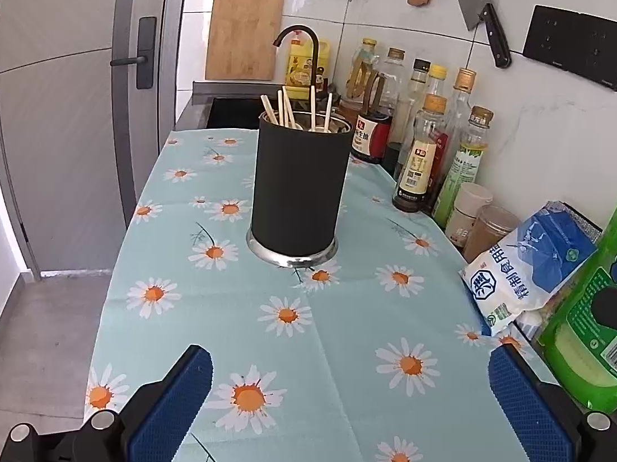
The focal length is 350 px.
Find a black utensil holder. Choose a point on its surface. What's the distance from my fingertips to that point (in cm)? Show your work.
Where the fingertips would meet: pixel (352, 342), depth: about 13.1 cm
Black utensil holder: pixel (299, 169), depth: about 34.7 cm
Forward = object depth - fingertip depth = 34.7 - 13.1 = 21.6 cm
Right of the fingertips: about -5.5 cm
Down from the fingertips: about -12.0 cm
Total distance = sqrt(forward^2 + right^2 + down^2) = sqrt(21.6^2 + (-5.5)^2 + (-12.0)^2) = 25.3 cm
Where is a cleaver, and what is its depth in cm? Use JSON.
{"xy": [477, 8], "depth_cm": 46.3}
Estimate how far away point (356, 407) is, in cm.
27.4
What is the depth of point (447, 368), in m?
0.325
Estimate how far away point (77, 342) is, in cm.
109.6
